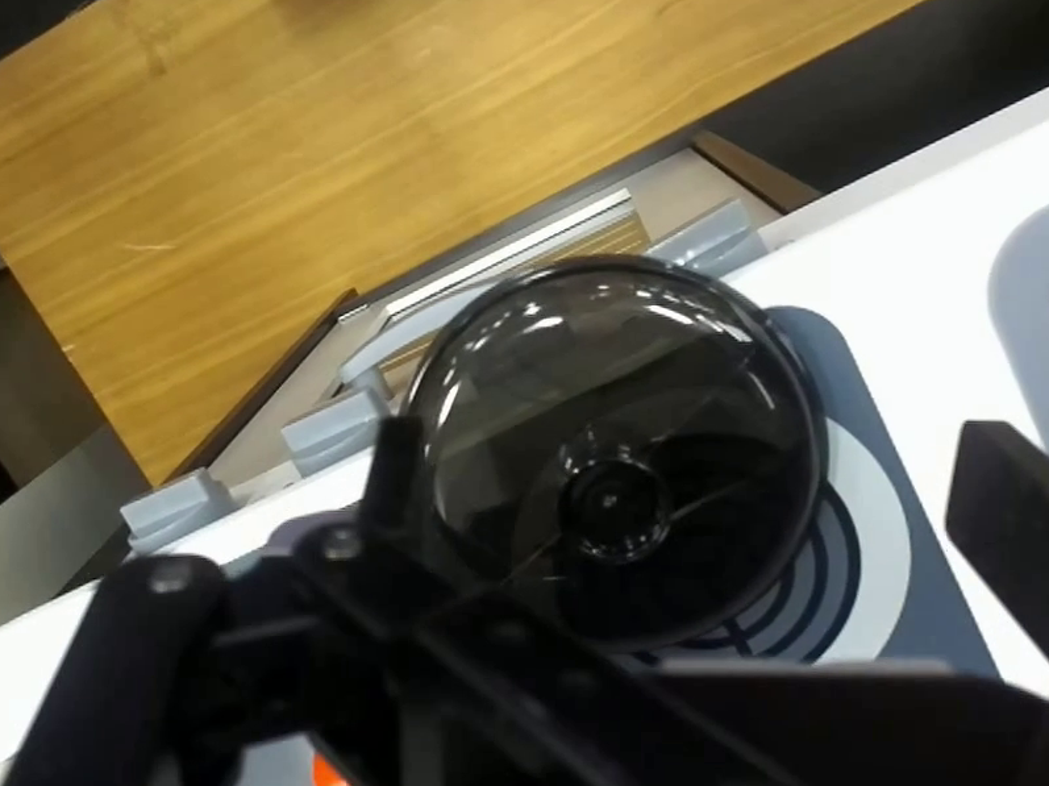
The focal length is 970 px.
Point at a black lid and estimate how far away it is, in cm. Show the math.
Location: (612, 437)
Endpoints: (424, 360), (805, 530)
Size in the image = √((805 - 424)² + (530 - 360)²) = 417 px
Real size ≈ 11.9 cm
Distance from the camera = focal length · real size / size in the image = 970 · 11.9 / 417 = 27.7 cm
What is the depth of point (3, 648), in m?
0.313
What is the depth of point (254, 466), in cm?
41.5
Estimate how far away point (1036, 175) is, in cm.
25.2
